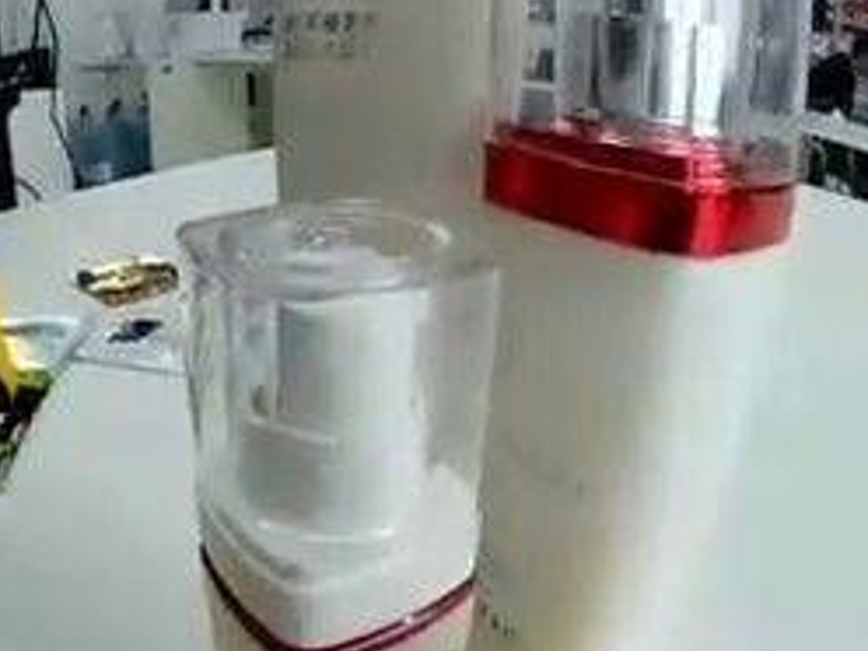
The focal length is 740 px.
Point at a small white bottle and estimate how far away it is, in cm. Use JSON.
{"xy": [341, 316], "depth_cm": 6.4}
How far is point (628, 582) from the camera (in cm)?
10.1
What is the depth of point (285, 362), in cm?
6.6
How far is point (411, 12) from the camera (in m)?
0.106
